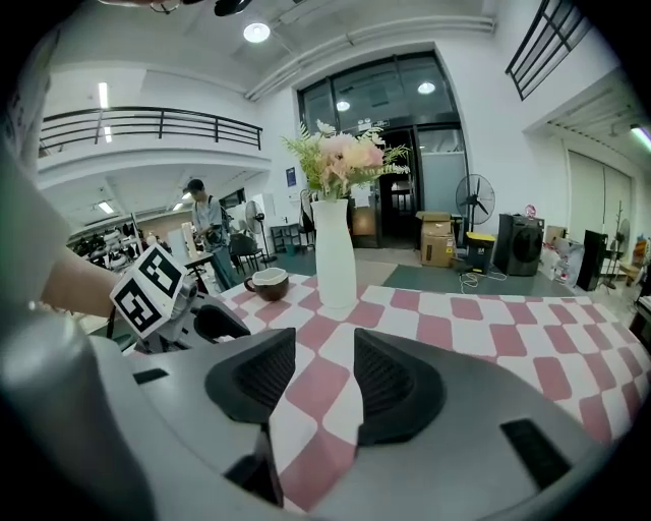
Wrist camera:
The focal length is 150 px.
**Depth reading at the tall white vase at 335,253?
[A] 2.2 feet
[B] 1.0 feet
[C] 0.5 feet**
[B]

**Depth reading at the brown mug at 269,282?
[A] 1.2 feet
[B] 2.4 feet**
[A]

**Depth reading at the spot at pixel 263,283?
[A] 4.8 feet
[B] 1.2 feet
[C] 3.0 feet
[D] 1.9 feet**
[B]

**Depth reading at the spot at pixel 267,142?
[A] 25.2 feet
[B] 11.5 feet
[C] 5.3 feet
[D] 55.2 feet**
[B]

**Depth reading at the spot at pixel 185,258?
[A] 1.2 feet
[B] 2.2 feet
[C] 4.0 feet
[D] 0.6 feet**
[C]

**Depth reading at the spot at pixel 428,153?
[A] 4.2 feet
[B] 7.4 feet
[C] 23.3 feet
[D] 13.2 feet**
[B]

